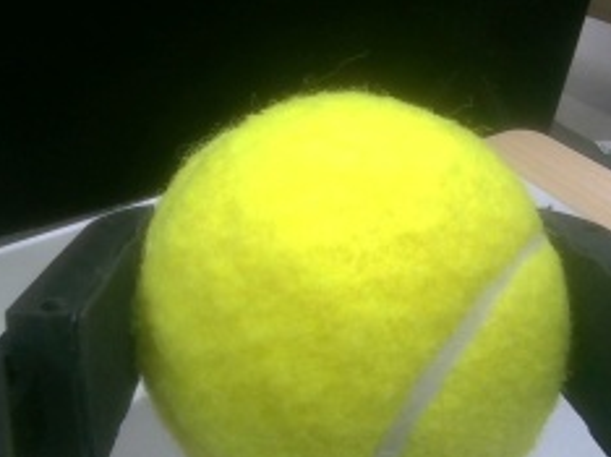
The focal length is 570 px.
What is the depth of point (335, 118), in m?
0.075
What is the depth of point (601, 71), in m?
2.313
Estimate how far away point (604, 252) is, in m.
0.080
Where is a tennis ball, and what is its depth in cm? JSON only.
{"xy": [351, 330], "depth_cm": 6.4}
